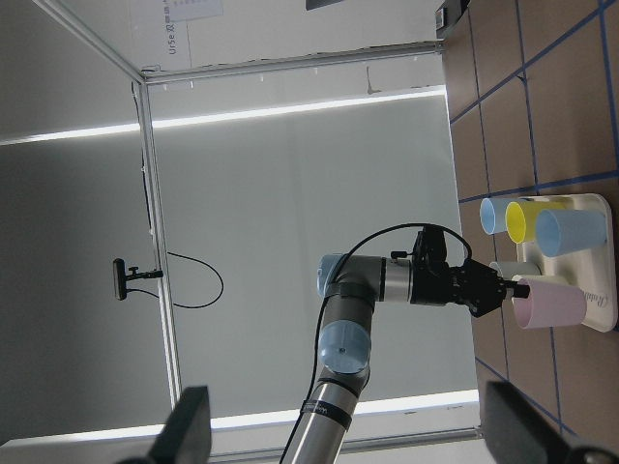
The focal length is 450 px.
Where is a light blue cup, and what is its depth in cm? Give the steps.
Pixel: (564, 231)
Endpoints: (571, 210), (571, 251)
Size in pixels = 251 - 210 = 41 px
Physical size ~ 6.4 cm
Depth = focal length * physical size / size in pixels = 450 * 6.4 / 41 = 70.2 cm
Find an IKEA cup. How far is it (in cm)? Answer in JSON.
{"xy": [520, 213], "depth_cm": 80.0}
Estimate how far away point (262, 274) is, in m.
2.346
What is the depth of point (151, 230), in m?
1.330
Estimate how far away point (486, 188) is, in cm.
114.4
